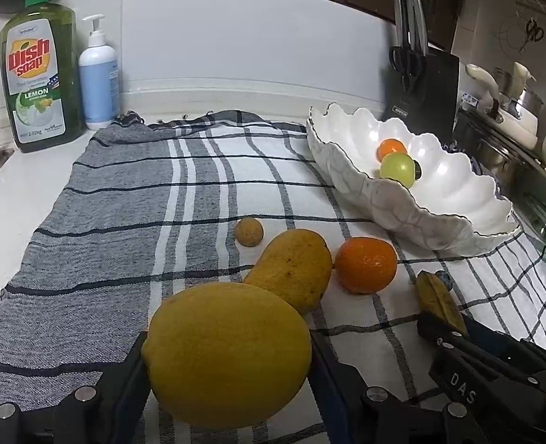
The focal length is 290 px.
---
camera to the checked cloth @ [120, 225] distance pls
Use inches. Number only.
8.7
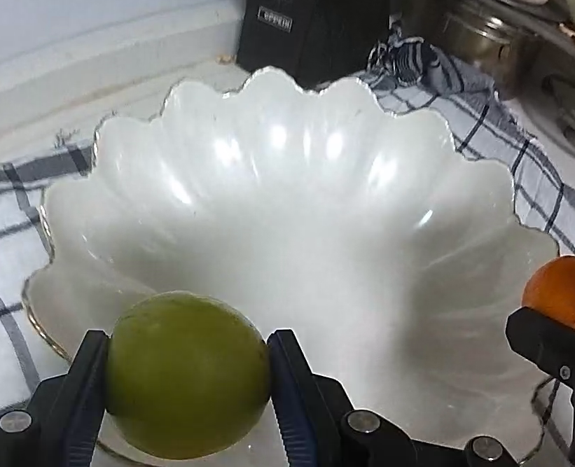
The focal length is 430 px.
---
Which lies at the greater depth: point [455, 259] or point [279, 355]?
point [455, 259]
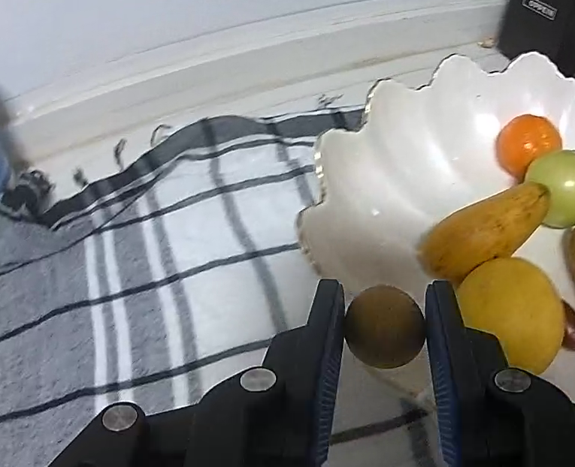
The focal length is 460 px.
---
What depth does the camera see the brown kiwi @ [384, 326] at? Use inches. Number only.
4.5
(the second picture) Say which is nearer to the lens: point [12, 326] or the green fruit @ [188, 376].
green fruit @ [188, 376]
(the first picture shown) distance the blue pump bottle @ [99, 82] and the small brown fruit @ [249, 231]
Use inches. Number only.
13.1
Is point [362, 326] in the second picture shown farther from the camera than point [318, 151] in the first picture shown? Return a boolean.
False
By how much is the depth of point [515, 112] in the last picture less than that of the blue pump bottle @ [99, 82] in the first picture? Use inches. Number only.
1.9
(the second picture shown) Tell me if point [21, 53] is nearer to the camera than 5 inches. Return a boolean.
False
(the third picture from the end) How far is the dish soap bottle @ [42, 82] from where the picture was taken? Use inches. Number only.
10.5
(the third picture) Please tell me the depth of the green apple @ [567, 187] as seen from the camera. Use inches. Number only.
8.9
